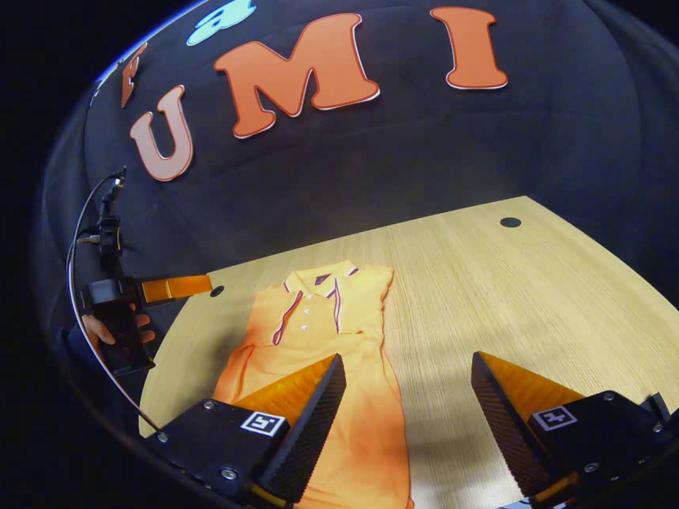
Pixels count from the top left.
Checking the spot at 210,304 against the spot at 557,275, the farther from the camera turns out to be the spot at 210,304.
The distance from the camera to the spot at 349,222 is 27.0 inches.
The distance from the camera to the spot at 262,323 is 17.9 inches.
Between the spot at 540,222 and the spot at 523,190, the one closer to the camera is the spot at 540,222.
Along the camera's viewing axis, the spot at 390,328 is 14.4 inches out.
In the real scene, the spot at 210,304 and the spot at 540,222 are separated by 34.4 inches, point to point.
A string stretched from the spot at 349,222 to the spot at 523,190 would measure 20.6 inches.
